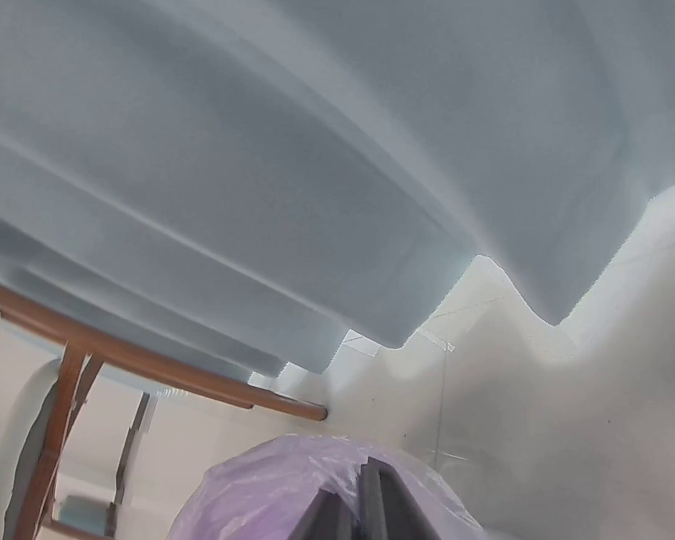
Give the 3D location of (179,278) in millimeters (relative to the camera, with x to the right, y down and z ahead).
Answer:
(-202, 8, 387)

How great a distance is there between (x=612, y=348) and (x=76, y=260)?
59.9 cm

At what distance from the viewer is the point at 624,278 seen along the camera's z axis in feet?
0.767

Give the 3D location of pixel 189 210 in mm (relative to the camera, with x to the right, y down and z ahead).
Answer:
(-127, -52, 263)

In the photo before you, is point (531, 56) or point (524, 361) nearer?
point (531, 56)

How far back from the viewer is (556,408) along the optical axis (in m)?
0.230

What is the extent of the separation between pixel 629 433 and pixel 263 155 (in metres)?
0.375

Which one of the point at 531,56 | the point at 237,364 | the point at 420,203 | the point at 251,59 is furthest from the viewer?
the point at 237,364

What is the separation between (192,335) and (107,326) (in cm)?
12.7

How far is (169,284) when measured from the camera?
0.388 m

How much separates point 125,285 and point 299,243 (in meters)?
0.259

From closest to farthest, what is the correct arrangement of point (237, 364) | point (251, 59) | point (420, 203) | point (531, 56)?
1. point (531, 56)
2. point (251, 59)
3. point (420, 203)
4. point (237, 364)

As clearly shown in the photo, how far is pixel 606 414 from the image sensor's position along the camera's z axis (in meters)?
0.192

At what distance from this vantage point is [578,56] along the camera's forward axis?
143 millimetres

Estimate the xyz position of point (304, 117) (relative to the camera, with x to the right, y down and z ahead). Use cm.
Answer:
(-2.8, -12.6, 25.3)

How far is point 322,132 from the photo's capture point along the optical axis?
261 mm

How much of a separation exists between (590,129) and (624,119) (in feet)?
0.150

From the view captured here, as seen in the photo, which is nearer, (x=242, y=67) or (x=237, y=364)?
(x=242, y=67)

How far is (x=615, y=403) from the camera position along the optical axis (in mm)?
190

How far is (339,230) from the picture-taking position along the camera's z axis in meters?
0.300

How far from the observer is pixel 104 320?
0.399 meters

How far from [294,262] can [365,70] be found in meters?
0.198

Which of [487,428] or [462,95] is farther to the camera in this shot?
[487,428]
